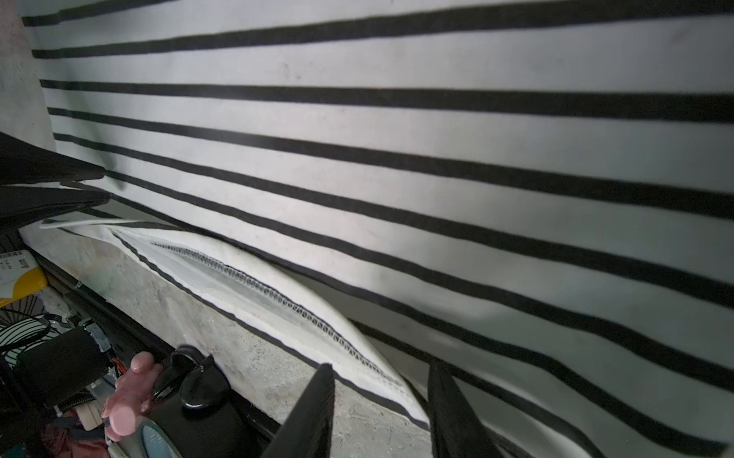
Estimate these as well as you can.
Q: Say whether pixel <109, 236> sits closer to the lens than pixel <255, 3> does.
A: No
Q: Give the depth of pixel <189, 1> relative to the camera. [mm]
A: 114 millimeters
Q: how far between pixel <109, 236> and pixel <255, 3>
[mm]
A: 250 millimeters
Q: Is pixel <64, 53> less than 100 millimeters away from where the picture was taken?
A: No
